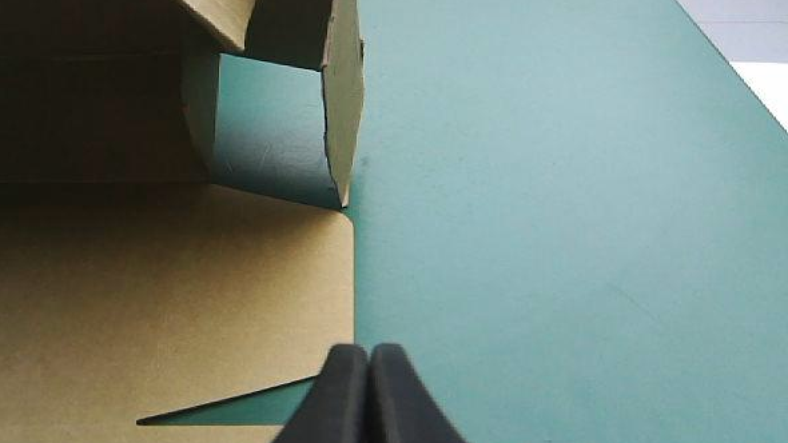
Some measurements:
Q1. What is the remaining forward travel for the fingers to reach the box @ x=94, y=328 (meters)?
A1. 0.192 m

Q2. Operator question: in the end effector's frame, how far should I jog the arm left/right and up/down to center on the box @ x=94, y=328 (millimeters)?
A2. 137 mm to the left, then 100 mm down

